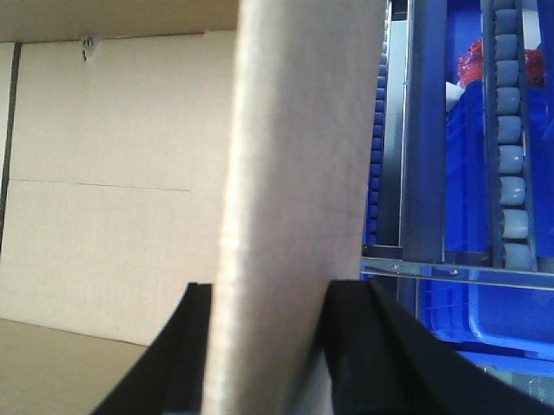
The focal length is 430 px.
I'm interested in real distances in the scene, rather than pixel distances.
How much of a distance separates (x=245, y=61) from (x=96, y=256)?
1.115ft

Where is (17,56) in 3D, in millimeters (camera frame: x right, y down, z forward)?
(-247, -131, 412)

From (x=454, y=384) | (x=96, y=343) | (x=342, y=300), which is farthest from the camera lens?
(x=96, y=343)

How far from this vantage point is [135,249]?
1.172 ft

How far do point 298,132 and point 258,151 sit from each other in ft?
0.044

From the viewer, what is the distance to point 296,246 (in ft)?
0.284

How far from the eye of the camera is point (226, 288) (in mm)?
72

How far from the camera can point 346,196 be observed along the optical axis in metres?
0.134

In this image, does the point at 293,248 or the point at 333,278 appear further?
the point at 333,278

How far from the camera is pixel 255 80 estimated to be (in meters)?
0.073

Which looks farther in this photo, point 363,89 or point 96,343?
point 96,343

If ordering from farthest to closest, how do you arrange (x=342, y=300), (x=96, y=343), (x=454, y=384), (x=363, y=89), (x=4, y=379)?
1. (x=96, y=343)
2. (x=4, y=379)
3. (x=363, y=89)
4. (x=342, y=300)
5. (x=454, y=384)

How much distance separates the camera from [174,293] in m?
0.344

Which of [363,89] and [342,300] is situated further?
[363,89]

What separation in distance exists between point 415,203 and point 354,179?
0.305 m

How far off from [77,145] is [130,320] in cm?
16.1

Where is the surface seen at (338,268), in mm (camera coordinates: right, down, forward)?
(18, 22, 123)

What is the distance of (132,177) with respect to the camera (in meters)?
0.365

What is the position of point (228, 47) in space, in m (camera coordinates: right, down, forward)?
(-0.039, -0.118, 0.347)

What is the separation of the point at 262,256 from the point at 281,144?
20 mm

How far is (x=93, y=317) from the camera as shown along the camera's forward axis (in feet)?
1.197

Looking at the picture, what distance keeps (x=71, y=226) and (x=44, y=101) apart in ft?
0.394

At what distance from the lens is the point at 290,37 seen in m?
0.078
